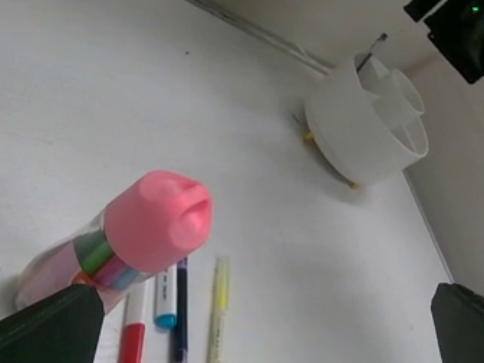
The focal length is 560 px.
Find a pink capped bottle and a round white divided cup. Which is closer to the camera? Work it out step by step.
Pink capped bottle: at (151, 230), depth: about 24.3 cm
Round white divided cup: at (362, 125), depth: about 61.9 cm
Comparison: 24.3 < 61.9
Answer: pink capped bottle
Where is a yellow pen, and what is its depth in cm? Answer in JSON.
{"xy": [213, 356], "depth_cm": 39.6}
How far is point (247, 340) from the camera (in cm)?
43.1
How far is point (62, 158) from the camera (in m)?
0.38
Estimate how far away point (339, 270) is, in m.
0.58
